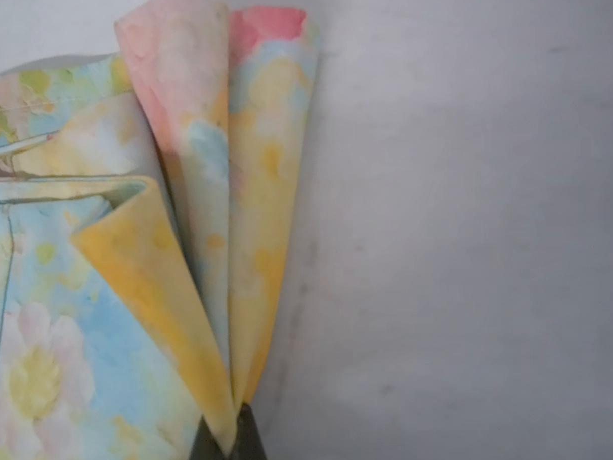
Please tell me the depth of point x=563, y=430 as seen from the camera. (Unit: m)
Answer:
0.096 m or so.
what's the real distance point x=418, y=368 to point x=242, y=221
(Unit: m)
Answer:
Approximately 0.060 m.
please estimate depth for point x=191, y=185
(Unit: m)
Answer:
It's about 0.087 m away.
how far between point x=377, y=122 and point x=563, y=430
(Unit: m)
Answer:
~0.083 m
Tell me how far into the scene point x=418, y=368 sits, measured from the camera. (Unit: m)
Answer:
Looks like 0.101 m.
Say the depth of point x=269, y=322. (Unit: m)
Answer:
Depth: 0.094 m.
From where this photo was taken, how far away is point x=151, y=143? (Unit: m)
Answer:
Roughly 0.092 m from the viewpoint.
